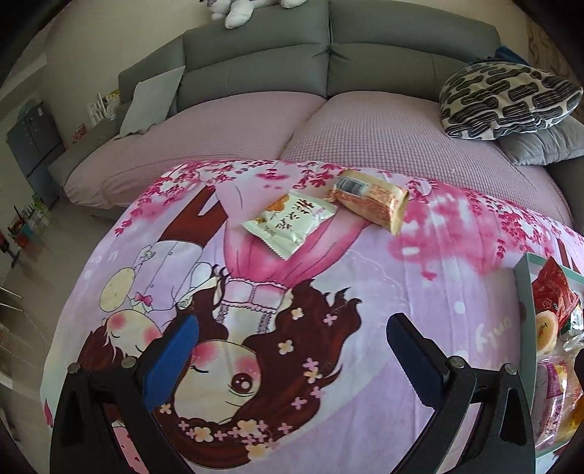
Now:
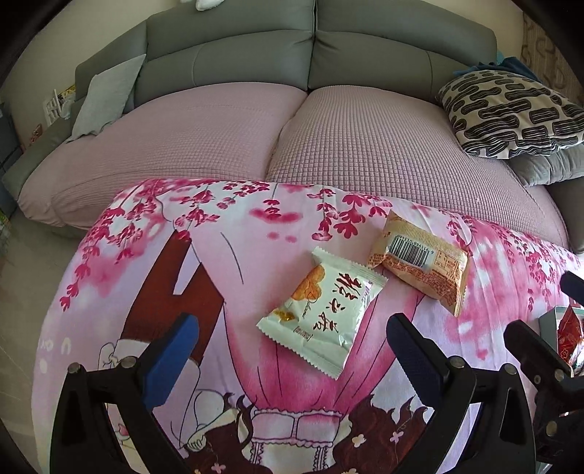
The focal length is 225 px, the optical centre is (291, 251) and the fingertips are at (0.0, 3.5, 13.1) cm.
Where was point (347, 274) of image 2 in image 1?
[305, 200]
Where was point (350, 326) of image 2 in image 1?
[301, 229]
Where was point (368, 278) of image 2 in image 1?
[322, 205]
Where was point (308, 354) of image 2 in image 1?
[271, 242]
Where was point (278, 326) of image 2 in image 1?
[255, 226]
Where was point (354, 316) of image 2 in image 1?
[305, 223]
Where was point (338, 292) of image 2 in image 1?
[296, 208]
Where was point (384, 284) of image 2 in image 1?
[335, 211]
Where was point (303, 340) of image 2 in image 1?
[269, 235]
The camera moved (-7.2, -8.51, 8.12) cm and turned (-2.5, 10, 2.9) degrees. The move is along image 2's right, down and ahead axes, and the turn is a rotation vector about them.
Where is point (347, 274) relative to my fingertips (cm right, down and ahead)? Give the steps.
Same point in image 1: (305, 200)
Lens distortion: small
Without the rotation = (305, 200) rotated by (2.5, -10, -2.9) degrees = (263, 190)
Parallax in x = 263 - 347 = -84 px
Pixels from centre = 263 - 291 = -28 px
Depth = (focal length · move right - pixels from centre · move ahead) / parallax = (225 · (-7.2) - (-28) · 8.12) / (-84) = (-1620 - (-227.36)) / (-84) = -1392.64 / (-84) = 16.6 cm
Right of the camera = (x - centre x) · depth / focal length = (347 - 291) · 16.6 / 225 = 4.1 cm
Down from the camera = (y - centre y) · depth / focal length = (274 - 251) · 16.6 / 225 = 1.7 cm
Offset = (right, down, depth) - fingertips = (4.1, 1.7, 16.6) - (0.0, 3.5, 13.1) = (4.1, -1.8, 3.5) cm
If I closed now, would that point be between the fingertips? no
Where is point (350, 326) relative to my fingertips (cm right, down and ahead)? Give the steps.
Same point in image 1: (301, 229)
Lens distortion: small
Without the rotation = (301, 229) rotated by (2.5, -10, -2.9) degrees = (260, 219)
Parallax in y = 219 - 326 = -107 px
Pixels from centre = 219 - 251 = -32 px
Depth = (focal length · move down - pixels from centre · move ahead) / parallax = (225 · (-8.51) - (-32) · 8.12) / (-107) = (-1914.75 - (-259.84)) / (-107) = -1654.91 / (-107) = 15.5 cm
Right of the camera ≈ 4.4 cm
Down from the camera ≈ 5.5 cm
Offset = (right, down, depth) - fingertips = (4.4, 5.5, 15.5) - (0.0, 3.5, 13.1) = (4.4, 2.0, 2.4) cm
If I closed now, would that point be between the fingertips? no
